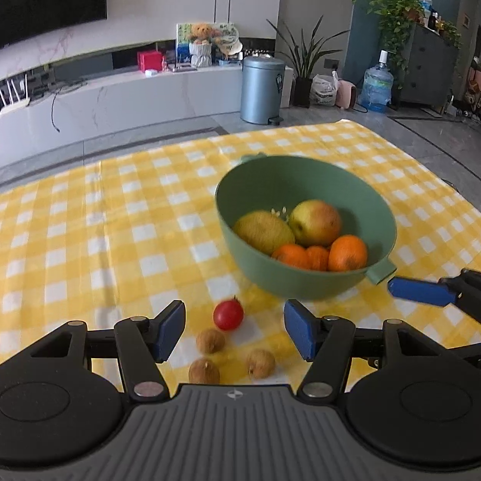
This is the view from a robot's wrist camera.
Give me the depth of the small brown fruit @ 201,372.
0.215 m.

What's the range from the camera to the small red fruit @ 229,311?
0.259 m.

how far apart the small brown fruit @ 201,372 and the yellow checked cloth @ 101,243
0.214 m.

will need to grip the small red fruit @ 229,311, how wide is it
0.029 m.

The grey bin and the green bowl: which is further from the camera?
The grey bin.

